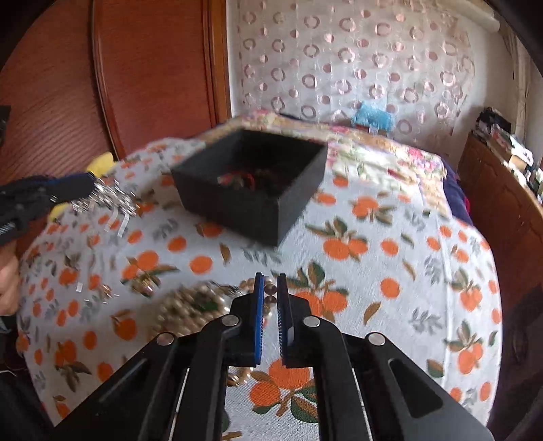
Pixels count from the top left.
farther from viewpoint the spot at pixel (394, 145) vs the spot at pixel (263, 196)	the spot at pixel (394, 145)
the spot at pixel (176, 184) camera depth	8.0 inches
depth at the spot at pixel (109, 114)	22.9 inches
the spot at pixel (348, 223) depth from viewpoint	8.4 inches
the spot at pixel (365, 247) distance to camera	7.5 inches
